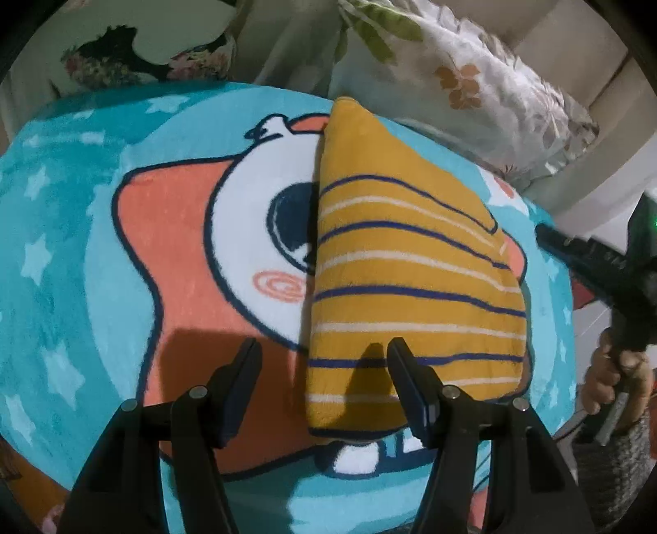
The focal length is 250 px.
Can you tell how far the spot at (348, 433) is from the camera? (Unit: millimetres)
126 millimetres.

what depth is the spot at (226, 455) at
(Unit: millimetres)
134 millimetres.

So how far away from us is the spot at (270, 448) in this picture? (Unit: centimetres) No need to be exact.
15 centimetres.

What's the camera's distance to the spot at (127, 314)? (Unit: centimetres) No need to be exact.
14 centimetres.

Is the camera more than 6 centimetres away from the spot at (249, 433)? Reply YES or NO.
YES.

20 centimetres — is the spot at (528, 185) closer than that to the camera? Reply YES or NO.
NO.

